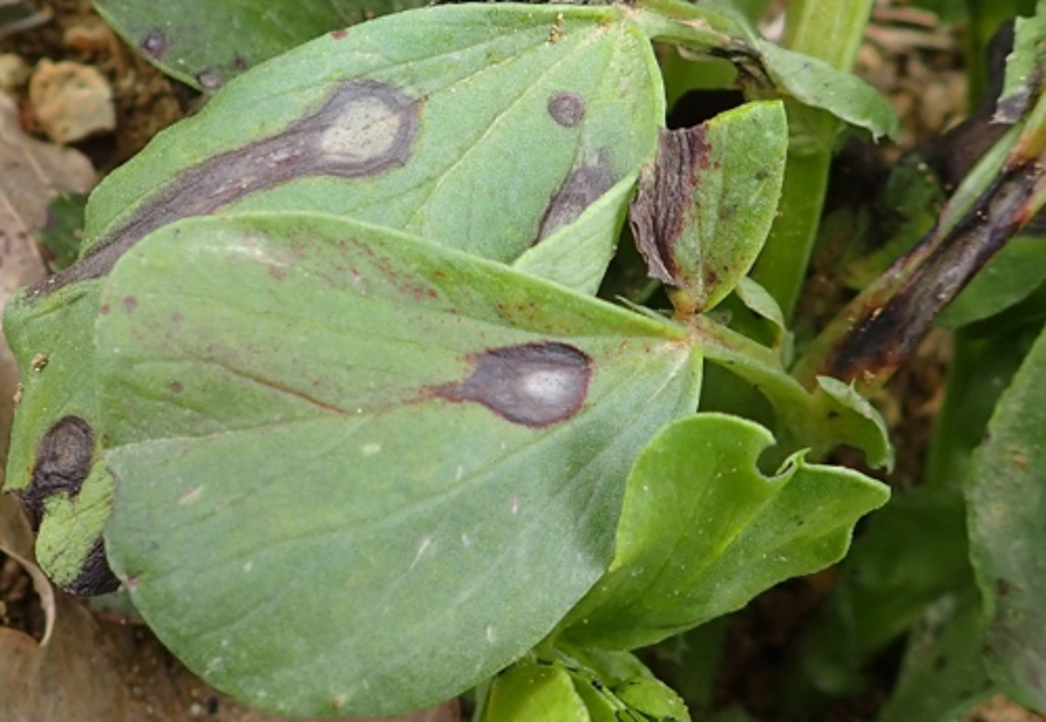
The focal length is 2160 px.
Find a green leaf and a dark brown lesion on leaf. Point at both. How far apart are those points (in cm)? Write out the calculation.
Green leaf: at (365, 453), depth: about 18.7 cm
Dark brown lesion on leaf: at (273, 164), depth: about 20.6 cm
Offset in the image plane: about 2.9 cm
Depth offset = 20.6 - 18.7 = 1.9 cm
Straight-line distance = sqrt(offset in the image plane^2 + depth offset^2) = sqrt(2.9^2 + 1.9^2) = 3.5 cm
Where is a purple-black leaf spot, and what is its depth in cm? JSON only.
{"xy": [528, 384], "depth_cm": 19.6}
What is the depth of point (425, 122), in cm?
20.9
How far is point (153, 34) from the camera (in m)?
0.239
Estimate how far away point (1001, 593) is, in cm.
22.5
